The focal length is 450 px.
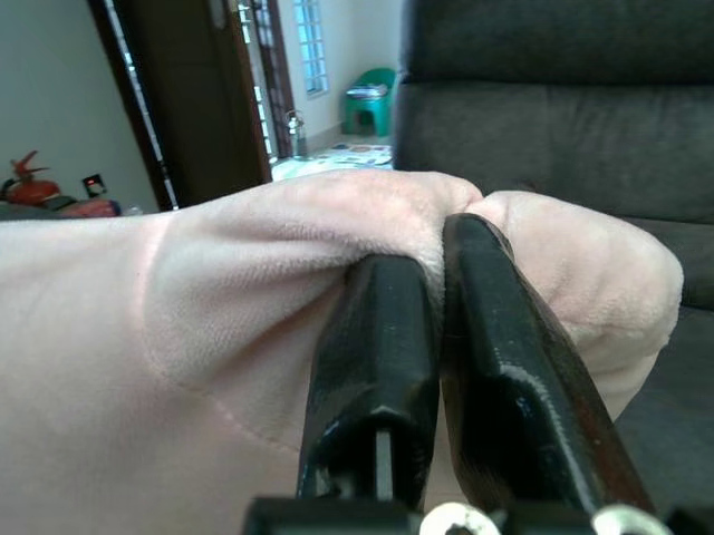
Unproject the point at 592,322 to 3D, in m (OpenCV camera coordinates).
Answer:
(0.047, 0.013, 0.089)

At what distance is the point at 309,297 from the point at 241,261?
15 millimetres

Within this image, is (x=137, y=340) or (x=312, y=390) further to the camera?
(x=137, y=340)

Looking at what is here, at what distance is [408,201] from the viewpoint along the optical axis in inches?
3.33

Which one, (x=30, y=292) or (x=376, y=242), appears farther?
(x=30, y=292)

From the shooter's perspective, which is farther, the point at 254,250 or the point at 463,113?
the point at 463,113

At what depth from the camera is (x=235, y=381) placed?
9.2 centimetres

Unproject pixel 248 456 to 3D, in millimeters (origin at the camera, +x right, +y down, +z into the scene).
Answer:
(-25, 45, 100)

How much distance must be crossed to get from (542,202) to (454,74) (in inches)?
30.13

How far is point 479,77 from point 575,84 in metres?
0.154

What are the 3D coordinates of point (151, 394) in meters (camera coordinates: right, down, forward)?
(-0.044, 0.030, 0.096)

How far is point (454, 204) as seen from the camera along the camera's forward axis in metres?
0.098

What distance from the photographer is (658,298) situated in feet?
0.299

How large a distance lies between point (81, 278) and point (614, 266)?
4.77 inches

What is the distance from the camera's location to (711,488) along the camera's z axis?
0.402 m

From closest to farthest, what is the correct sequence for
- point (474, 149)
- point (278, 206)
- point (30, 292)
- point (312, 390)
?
point (312, 390), point (278, 206), point (30, 292), point (474, 149)

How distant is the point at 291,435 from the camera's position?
0.316 ft

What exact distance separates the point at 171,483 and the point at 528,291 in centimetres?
9.5

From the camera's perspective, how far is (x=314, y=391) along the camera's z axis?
6.4 cm

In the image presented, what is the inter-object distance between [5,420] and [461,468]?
0.355ft

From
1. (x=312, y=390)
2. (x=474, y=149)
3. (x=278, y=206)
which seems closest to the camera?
(x=312, y=390)

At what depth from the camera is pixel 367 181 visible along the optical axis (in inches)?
3.50

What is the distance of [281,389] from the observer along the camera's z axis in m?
0.092
